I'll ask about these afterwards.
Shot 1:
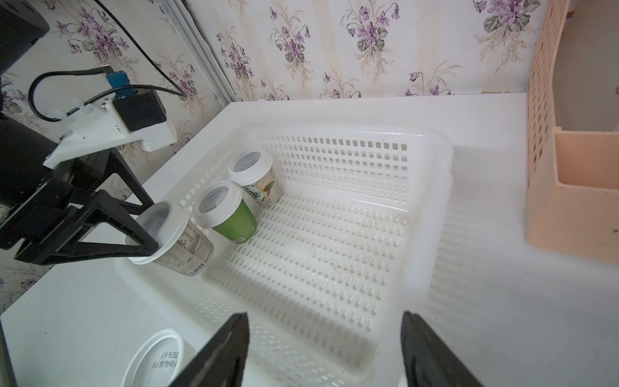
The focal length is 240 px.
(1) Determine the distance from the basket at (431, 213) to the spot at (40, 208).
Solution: 0.307 m or so.
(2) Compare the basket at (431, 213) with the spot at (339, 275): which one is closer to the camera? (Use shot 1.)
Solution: The closer one is the basket at (431, 213).
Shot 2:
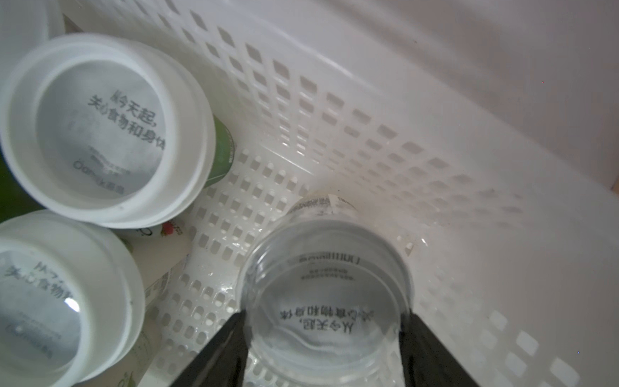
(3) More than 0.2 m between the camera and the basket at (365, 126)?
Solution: No.
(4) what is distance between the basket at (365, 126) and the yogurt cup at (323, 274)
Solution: Approximately 0.054 m.
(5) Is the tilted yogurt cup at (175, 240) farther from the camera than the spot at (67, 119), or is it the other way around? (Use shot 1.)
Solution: The tilted yogurt cup at (175, 240) is more distant.
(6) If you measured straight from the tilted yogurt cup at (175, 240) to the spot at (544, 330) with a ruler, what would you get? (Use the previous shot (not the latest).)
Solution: Around 0.368 m.
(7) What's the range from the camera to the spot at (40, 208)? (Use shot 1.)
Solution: 0.192 m from the camera.
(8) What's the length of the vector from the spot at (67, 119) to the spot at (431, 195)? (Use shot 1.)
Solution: I get 0.313 m.
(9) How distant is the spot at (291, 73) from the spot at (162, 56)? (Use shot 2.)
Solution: Around 0.054 m.
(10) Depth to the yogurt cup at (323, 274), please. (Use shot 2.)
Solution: The yogurt cup at (323, 274) sits about 0.082 m away.
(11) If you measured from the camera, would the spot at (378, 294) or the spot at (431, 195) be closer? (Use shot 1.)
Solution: The spot at (431, 195) is closer to the camera.
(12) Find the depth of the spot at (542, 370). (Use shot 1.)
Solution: Depth: 0.188 m.
